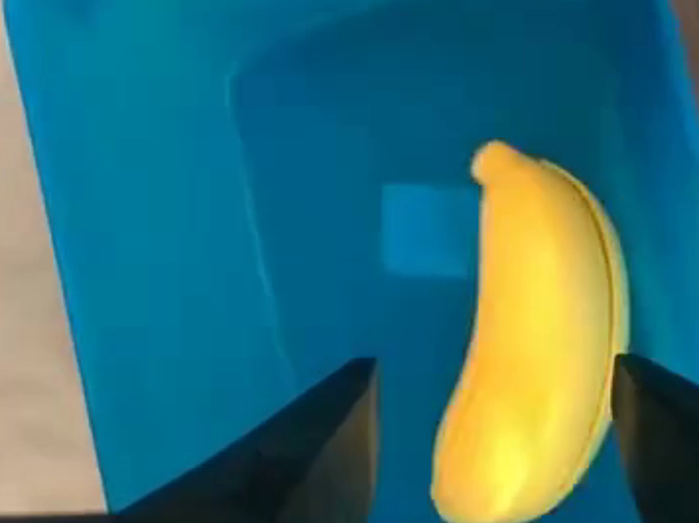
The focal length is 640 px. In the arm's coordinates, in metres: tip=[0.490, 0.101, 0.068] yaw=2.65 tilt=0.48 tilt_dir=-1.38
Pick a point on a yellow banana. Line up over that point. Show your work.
Yellow banana: at (534, 341)
Going straight down, the gripper lands at: (539, 361)
Gap right in the picture: about 0.000 m
Gap up in the picture: about 0.004 m
Picture right, in the arm's axes = (cos(yaw), sin(yaw)) = (cos(2.65), sin(2.65)) = (-0.882, 0.472)
Picture up, in the arm's axes = (-sin(yaw), cos(yaw)) = (-0.472, -0.882)
Move = gap right * picture right + gap up * picture up = 0.000 * (-0.882, 0.472) + 0.004 * (-0.472, -0.882) = (-0.002, -0.004) m
New position = tip + move = (0.490, 0.101) + (-0.002, -0.004) = (0.488, 0.097) m
Distance to move = sqrt((-0.002)^2 + (-0.004)^2) = 0.004 m
Lined up already (within 0.02 m)? 0.004 < 0.02, so yes
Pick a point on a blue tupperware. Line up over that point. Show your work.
Blue tupperware: at (156, 213)
Going straight down, the gripper lands at: (539, 361)
Gap right in the picture: about -0.093 m
Gap up in the picture: about 0.034 m
Picture right, in the arm's axes = (cos(yaw), sin(yaw)) = (cos(2.65), sin(2.65)) = (-0.882, 0.472)
Picture up, in the arm's axes = (-sin(yaw), cos(yaw)) = (-0.472, -0.882)
Move = gap right * picture right + gap up * picture up = -0.093 * (-0.882, 0.472) + 0.034 * (-0.472, -0.882) = (0.066, -0.074) m
New position = tip + move = (0.490, 0.101) + (0.066, -0.074) = (0.556, 0.027) m
Distance to move = sqrt(0.066^2 + (-0.074)^2) = 0.099 m
Lined up already (within 0.02 m)? 0.099 >= 0.02, so no
